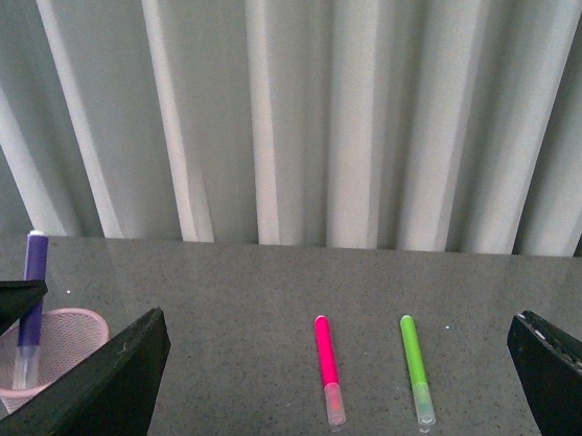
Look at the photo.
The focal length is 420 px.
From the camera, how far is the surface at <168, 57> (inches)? Estimated at 20 in.
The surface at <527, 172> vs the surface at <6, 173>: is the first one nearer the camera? Yes.
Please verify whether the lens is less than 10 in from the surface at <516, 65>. No.
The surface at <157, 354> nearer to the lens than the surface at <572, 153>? Yes.
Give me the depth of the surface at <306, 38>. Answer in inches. The depth is 21 in.
